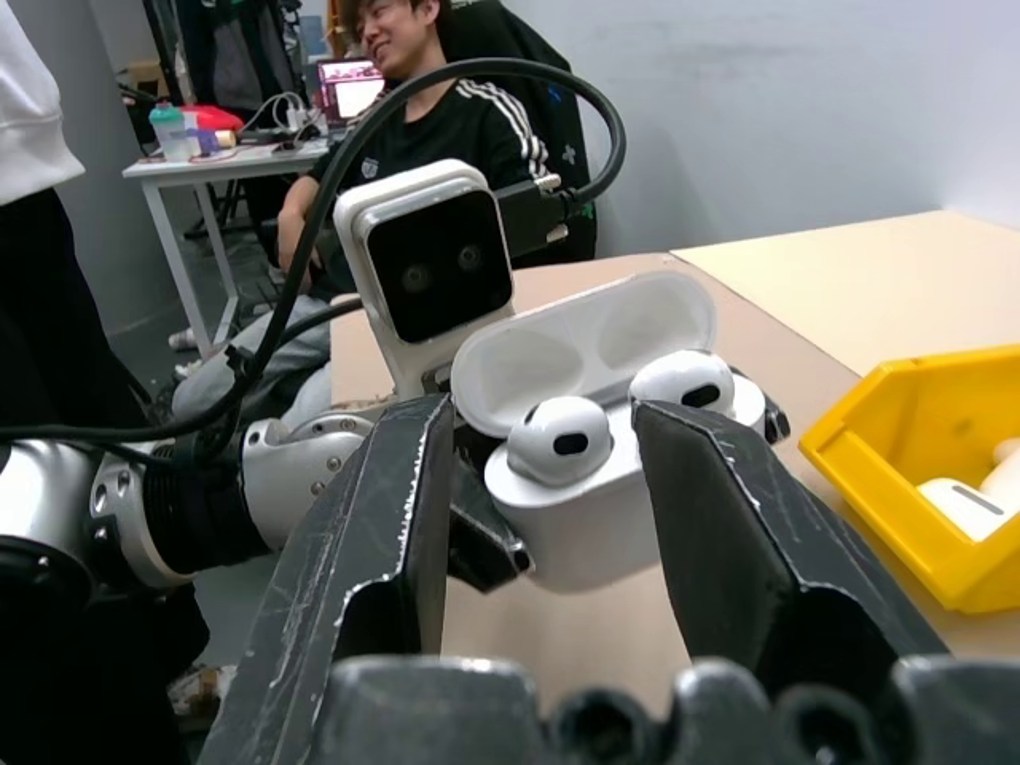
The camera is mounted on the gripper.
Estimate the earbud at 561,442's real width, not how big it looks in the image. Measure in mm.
24 mm.

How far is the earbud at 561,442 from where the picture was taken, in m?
0.142 m.

